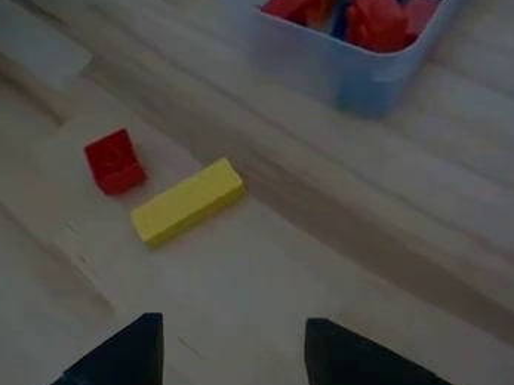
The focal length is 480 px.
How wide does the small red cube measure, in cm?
3.1 cm

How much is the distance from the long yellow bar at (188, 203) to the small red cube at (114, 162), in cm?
5.8 cm

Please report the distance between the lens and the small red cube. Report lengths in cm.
31.6 cm

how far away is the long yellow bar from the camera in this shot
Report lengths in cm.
30.2 cm

